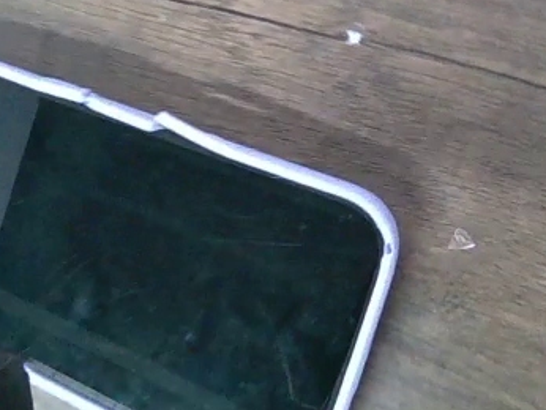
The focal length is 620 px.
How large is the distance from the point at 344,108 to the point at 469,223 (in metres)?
0.040

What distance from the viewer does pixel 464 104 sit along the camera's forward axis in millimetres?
136

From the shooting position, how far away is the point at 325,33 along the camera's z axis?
0.147 meters

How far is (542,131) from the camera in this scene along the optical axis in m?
0.130

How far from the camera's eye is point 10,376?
0.092m

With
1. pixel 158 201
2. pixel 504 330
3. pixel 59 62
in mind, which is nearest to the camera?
pixel 504 330

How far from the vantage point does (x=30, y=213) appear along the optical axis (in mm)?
168

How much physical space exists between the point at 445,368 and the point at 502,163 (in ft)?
0.158

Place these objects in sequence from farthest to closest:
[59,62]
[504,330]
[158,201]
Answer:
[59,62] → [158,201] → [504,330]

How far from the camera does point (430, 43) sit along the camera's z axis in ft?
0.452

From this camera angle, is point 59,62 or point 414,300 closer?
point 414,300

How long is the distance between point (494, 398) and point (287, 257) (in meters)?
0.055

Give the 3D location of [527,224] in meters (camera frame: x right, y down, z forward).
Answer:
(0.056, 0.004, 0.132)

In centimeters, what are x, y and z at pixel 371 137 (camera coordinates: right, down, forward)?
(2.3, -1.6, 14.4)

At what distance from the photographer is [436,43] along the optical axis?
137mm

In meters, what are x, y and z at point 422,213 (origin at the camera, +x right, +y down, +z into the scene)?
(0.034, 0.002, 0.140)

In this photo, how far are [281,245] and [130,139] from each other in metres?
0.047

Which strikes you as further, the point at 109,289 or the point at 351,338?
the point at 109,289

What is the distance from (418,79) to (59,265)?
10.3 cm

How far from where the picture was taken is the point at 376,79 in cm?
14.3

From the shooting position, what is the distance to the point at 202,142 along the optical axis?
0.145 m
